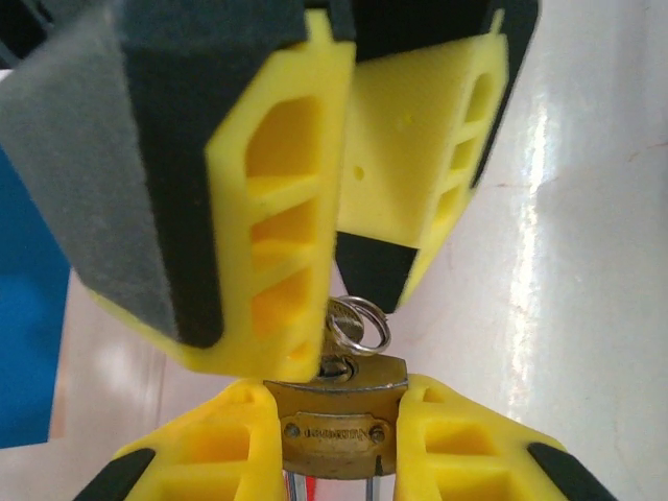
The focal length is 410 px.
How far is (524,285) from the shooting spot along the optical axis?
0.16 meters

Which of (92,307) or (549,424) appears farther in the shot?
(92,307)

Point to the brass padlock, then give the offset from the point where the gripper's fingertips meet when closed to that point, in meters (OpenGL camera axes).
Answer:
[332,438], offset (-0.002, -0.002, 0.015)

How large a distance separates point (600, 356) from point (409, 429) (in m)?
0.10

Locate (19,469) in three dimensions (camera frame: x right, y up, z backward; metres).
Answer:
(-0.397, -0.276, -0.513)

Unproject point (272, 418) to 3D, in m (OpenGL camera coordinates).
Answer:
(-0.011, -0.030, -0.073)

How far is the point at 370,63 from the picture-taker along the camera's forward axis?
81 millimetres

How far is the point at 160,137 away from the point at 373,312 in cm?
6.6

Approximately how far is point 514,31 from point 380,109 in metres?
0.03

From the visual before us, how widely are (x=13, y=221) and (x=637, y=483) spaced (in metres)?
0.63

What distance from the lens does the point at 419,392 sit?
0.08 m

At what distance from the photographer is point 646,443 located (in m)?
0.12

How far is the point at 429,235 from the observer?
3.56 inches

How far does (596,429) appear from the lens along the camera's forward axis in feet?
0.44

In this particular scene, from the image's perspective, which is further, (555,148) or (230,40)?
(555,148)

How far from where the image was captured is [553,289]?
5.99 inches

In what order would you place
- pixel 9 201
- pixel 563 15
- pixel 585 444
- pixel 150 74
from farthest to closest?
1. pixel 9 201
2. pixel 563 15
3. pixel 585 444
4. pixel 150 74

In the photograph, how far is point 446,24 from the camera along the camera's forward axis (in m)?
0.07
